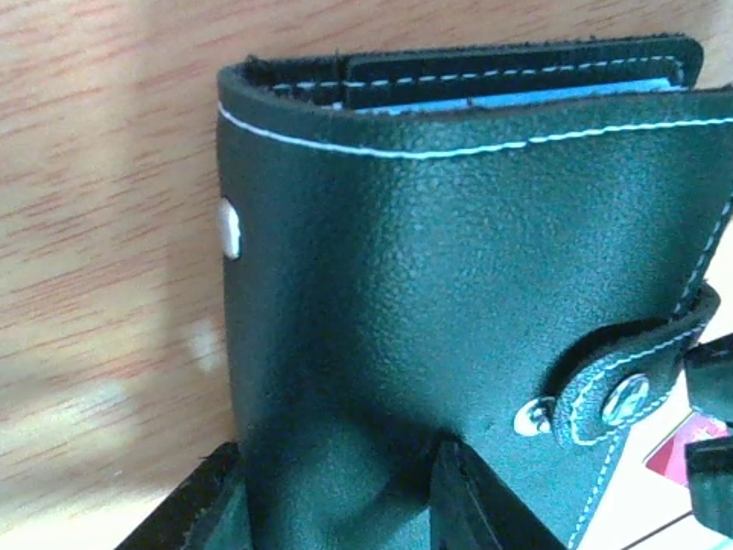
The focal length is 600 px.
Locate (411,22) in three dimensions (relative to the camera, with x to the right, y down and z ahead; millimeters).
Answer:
(5, -30, 70)

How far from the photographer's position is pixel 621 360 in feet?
0.295

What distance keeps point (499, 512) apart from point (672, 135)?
0.161 ft

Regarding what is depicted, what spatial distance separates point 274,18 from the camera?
63 mm

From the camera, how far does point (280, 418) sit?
0.237 feet

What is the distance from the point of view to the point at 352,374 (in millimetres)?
69

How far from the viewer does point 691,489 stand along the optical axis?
91 mm

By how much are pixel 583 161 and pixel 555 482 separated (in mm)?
65

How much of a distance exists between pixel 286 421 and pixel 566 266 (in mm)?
40

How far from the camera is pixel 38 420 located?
7.6cm

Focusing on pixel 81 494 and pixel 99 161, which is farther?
pixel 81 494

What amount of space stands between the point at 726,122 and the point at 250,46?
0.193 ft

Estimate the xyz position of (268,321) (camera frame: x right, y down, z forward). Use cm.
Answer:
(-1.1, 0.5, 6.6)

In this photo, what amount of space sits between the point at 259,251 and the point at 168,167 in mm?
15

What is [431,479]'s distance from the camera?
3.47 inches

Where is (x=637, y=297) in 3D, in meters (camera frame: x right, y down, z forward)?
(0.039, 0.003, 0.088)

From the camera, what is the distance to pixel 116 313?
0.239 ft

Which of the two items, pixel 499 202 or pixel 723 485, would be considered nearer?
pixel 499 202

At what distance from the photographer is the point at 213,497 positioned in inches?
2.89

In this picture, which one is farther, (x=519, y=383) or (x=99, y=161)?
(x=519, y=383)

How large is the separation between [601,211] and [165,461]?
0.072 meters
